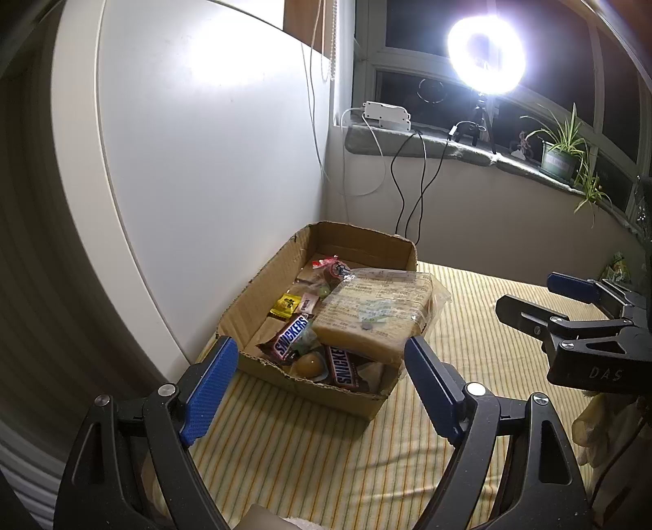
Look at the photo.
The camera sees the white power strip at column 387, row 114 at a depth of 23.8 inches.
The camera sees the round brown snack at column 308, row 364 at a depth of 9.4 inches.
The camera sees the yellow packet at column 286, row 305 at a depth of 12.3 inches.
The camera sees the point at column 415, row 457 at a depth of 6.7 inches.
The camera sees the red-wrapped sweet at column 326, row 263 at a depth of 13.7 inches.
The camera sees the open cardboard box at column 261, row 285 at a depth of 11.4 inches.
